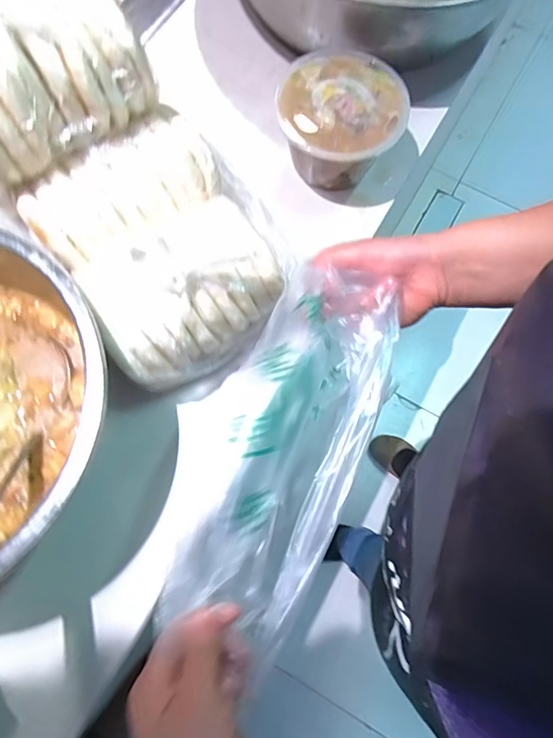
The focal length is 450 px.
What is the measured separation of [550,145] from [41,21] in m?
1.77

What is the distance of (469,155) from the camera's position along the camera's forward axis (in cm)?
155.6

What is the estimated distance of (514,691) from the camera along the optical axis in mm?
161

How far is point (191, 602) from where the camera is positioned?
309mm

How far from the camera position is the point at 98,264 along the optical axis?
16.92 inches

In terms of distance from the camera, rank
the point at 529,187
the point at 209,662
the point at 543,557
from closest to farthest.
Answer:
the point at 543,557 → the point at 209,662 → the point at 529,187

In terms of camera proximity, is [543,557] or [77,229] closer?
[543,557]

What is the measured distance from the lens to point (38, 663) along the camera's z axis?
1.343 ft

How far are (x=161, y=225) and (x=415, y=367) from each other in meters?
1.02

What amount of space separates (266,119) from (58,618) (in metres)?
0.61

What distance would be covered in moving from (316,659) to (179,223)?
1.11m

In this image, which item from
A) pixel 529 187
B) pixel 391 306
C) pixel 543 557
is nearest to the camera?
pixel 543 557

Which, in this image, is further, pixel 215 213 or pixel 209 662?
pixel 215 213

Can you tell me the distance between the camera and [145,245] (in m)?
0.45

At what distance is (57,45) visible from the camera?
0.36 m

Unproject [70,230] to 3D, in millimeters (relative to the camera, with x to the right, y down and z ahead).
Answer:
(-191, -129, 421)

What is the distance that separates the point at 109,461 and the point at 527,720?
38.7 cm

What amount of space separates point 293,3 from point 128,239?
340 mm

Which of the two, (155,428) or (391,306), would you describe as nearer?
(391,306)

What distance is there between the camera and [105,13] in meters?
0.36

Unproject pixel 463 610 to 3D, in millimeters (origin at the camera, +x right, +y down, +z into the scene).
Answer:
(74, 95, 179)

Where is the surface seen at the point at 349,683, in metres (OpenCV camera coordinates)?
(0.180, 0.774, 1.116)

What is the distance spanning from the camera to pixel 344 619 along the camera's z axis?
3.733ft
